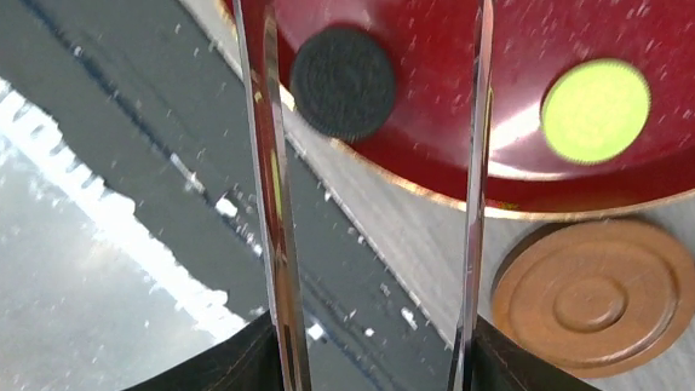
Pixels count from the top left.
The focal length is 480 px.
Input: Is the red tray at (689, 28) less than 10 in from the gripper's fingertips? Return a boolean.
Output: true
